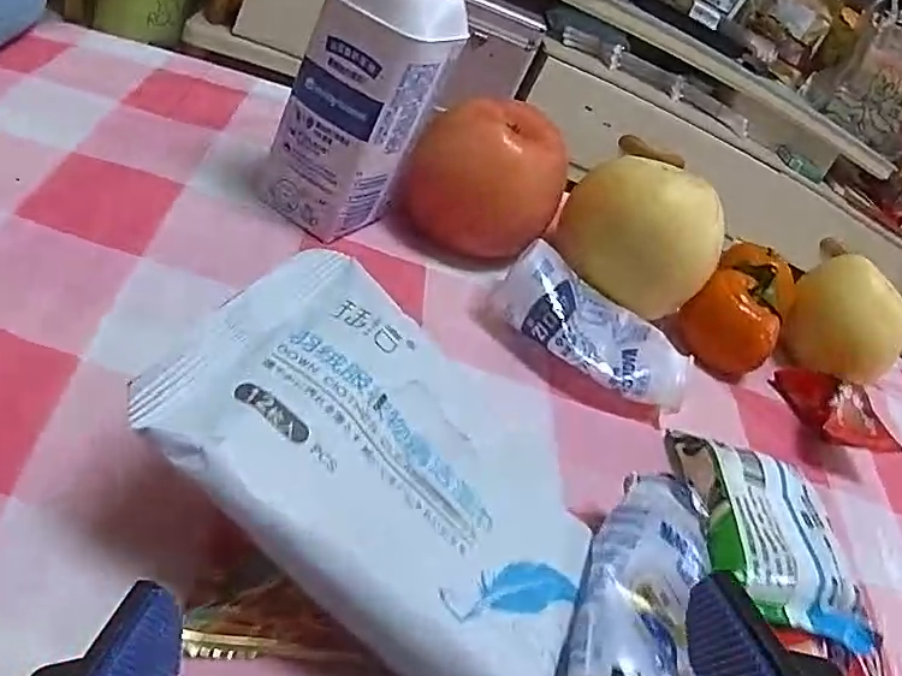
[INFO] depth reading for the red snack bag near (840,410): 33 centimetres.
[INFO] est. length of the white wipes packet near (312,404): 12 centimetres.
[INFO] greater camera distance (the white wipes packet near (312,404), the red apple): The red apple.
